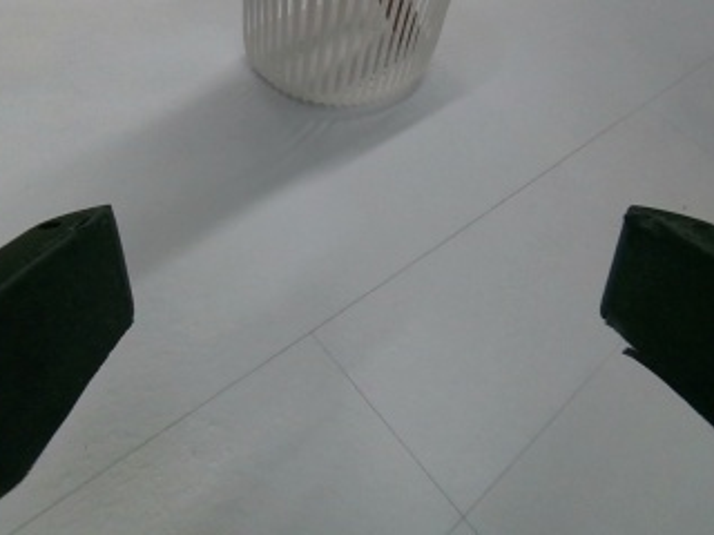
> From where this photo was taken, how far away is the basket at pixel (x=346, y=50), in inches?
Roughly 10.1 inches from the viewpoint.
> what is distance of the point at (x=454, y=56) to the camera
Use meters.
Somewhere near 0.345 meters.
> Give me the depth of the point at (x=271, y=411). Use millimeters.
Estimated at 189 millimeters.
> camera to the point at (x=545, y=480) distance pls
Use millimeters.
Looks like 196 millimeters.
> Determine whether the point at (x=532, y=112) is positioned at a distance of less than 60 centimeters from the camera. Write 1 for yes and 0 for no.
1
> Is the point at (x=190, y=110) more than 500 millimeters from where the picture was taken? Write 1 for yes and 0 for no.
0
